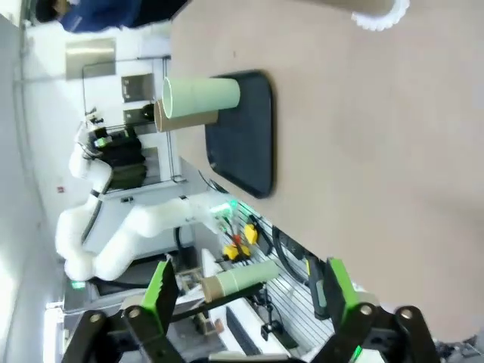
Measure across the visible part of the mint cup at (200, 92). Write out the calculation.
Actual size ≈ 7.1 cm
Opposite edges: (200, 112), (201, 78)
Apparent size = √((201 - 200)² + (112 - 78)²) = 34 px
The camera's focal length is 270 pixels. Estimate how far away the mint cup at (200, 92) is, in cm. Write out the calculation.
Depth = focal length × actual size / apparent size = 270 × 7.1 / 34 = 56.4 cm
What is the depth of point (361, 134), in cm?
32.8
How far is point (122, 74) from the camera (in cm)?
352.7
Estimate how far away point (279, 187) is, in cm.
52.4
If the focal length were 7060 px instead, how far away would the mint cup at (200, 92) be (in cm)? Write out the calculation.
Depth = focal length × actual size / apparent size = 7060 × 7.1 / 34 = 1474.3 cm
